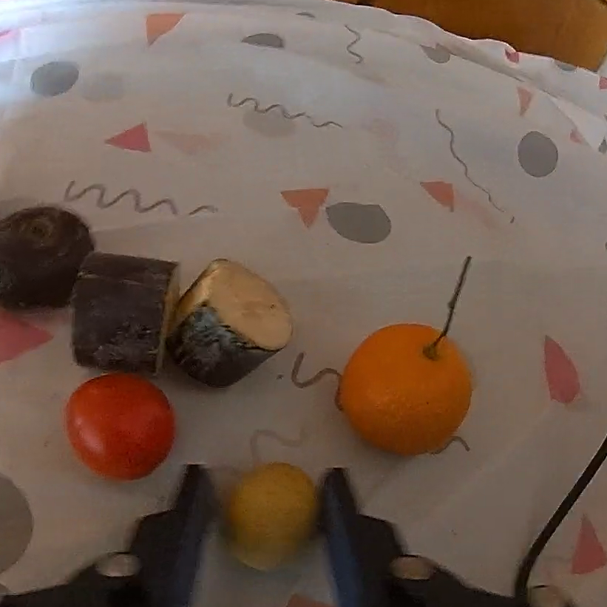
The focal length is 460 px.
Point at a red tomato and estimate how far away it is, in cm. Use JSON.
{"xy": [120, 426], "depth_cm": 10.9}
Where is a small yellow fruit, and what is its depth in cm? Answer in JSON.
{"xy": [270, 514], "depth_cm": 10.2}
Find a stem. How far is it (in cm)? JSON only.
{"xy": [451, 313], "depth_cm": 17.4}
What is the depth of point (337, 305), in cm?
17.0
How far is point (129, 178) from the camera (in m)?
0.189
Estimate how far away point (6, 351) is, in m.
0.134
